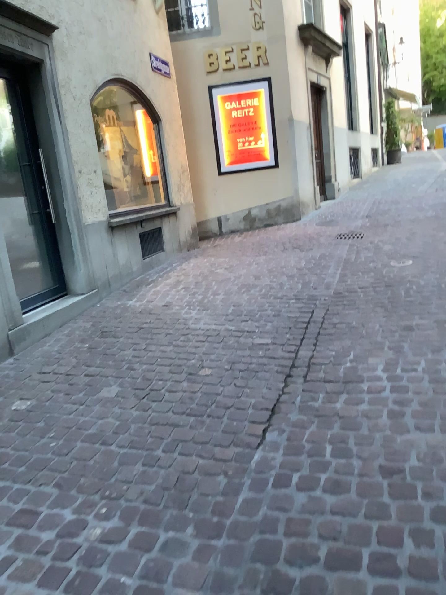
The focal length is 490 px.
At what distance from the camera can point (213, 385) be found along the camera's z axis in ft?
9.07

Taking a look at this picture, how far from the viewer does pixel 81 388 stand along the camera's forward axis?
282cm

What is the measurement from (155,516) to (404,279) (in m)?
3.26

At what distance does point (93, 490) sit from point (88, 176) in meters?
3.34

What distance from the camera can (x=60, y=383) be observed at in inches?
114

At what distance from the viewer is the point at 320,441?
2.16 meters

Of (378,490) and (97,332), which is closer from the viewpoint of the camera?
(378,490)

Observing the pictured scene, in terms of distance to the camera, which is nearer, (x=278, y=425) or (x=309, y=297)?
(x=278, y=425)

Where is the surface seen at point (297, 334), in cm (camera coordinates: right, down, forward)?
(53, 30, 345)

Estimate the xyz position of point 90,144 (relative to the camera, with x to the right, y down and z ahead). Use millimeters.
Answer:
(-1241, -1387, 4676)

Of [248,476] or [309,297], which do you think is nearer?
[248,476]

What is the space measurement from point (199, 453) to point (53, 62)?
3.54 m

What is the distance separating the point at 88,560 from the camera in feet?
5.32

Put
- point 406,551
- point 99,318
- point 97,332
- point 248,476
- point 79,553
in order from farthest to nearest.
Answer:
point 99,318
point 97,332
point 248,476
point 79,553
point 406,551

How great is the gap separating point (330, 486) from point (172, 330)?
2030 mm

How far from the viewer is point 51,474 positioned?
2066mm

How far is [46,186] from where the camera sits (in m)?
4.15

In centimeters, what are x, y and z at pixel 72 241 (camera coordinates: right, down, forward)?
(-132, -43, 436)

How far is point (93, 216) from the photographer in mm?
4672

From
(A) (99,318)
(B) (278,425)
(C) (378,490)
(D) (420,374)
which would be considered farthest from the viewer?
(A) (99,318)

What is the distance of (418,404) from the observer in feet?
7.64

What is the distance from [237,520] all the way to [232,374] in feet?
3.89

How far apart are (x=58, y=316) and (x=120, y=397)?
4.86 feet
